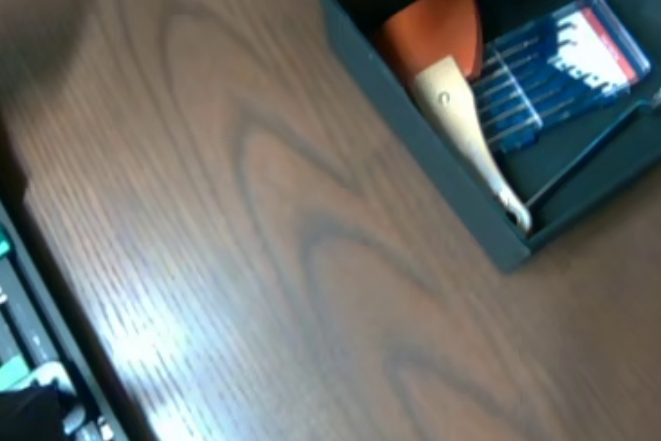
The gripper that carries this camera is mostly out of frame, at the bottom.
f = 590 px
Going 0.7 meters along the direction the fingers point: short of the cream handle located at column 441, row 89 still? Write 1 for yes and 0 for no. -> 0
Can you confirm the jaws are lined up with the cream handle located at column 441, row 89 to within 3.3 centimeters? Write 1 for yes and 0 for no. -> 0
